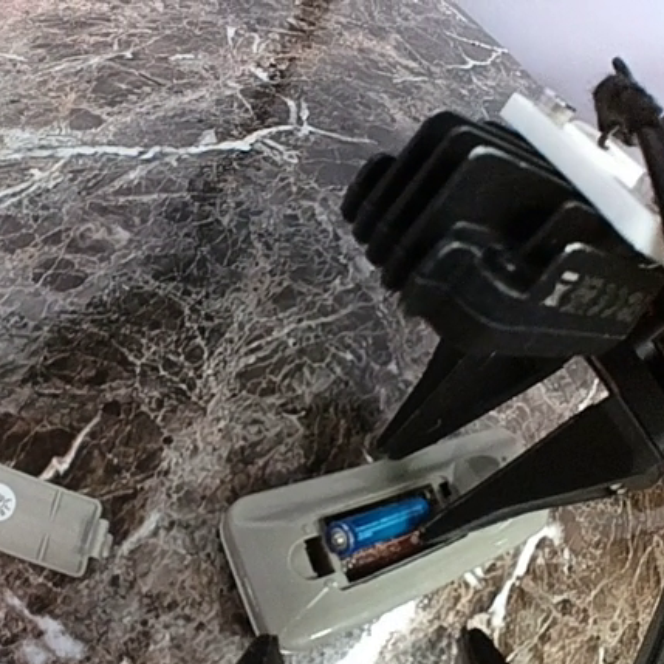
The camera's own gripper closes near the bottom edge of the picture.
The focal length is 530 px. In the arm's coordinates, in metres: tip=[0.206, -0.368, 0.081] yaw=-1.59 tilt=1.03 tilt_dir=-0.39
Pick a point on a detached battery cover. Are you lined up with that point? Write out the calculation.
Detached battery cover: pixel (39, 522)
Where the gripper would land if lowered vertically: (251, 648)
Error right in the image ≈ -0.068 m
Error up in the image ≈ 0.029 m
Image right, in the arm's axes = (cos(yaw), sin(yaw)) = (cos(-1.59), sin(-1.59)) = (-0.019, -1.000)
Image up, in the arm's axes = (-sin(yaw), cos(yaw)) = (1.000, -0.019)
Move = error right * image right + error up * image up = -0.068 * (-0.019, -1.000) + 0.029 * (1.000, -0.019) = (0.030, 0.067) m
New position = tip + move = (0.206, -0.368) + (0.030, 0.067) = (0.236, -0.301) m
Distance to move = sqrt(0.030^2 + 0.067^2) = 0.073 m
Lined up (within 0.02 m)? 0.073 >= 0.02, so no
